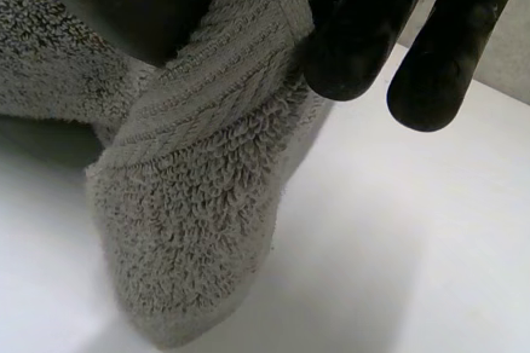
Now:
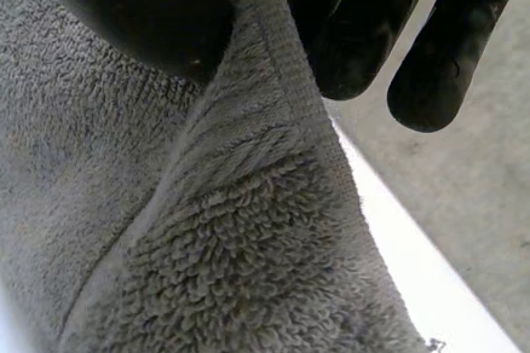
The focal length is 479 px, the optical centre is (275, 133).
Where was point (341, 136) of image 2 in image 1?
hidden
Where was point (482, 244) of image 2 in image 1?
out of view
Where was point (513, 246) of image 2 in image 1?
out of view
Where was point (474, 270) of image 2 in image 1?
out of view
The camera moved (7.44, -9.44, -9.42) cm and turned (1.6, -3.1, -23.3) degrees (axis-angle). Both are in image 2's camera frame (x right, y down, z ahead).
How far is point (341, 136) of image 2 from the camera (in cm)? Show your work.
Match in image 1: hidden, so can't triangulate
Depth: about 78.1 cm
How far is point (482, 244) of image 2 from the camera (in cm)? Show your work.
Match in image 1: out of view, so can't triangulate
Depth: about 67.8 cm
